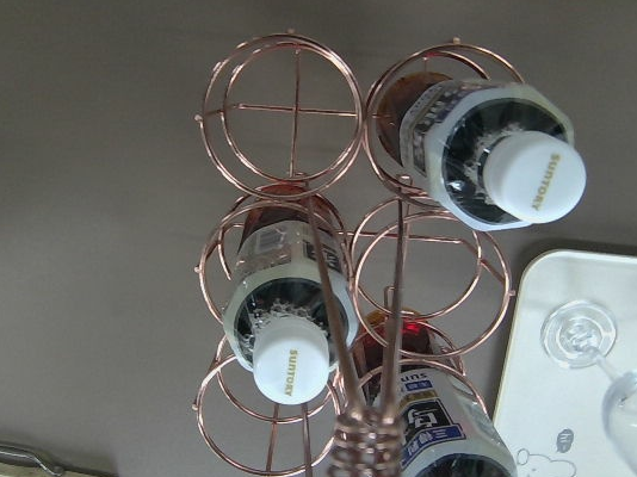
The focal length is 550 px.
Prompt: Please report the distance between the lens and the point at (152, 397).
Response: 57.6 centimetres

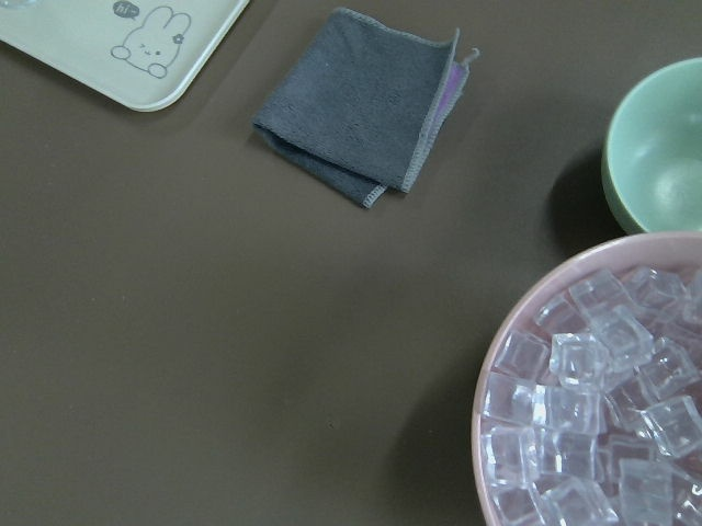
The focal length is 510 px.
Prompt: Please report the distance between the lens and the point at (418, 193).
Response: 36.6 centimetres

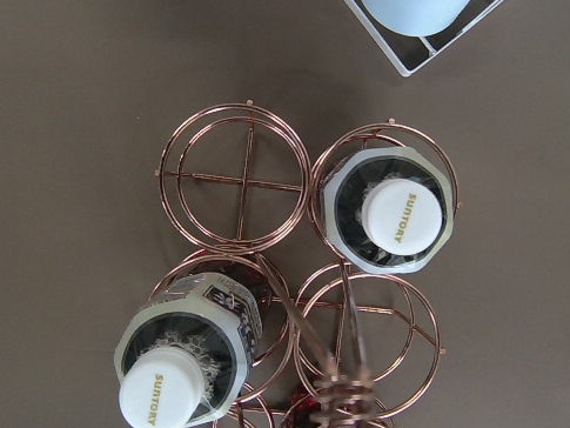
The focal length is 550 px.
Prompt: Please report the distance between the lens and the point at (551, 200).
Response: 43.4 centimetres

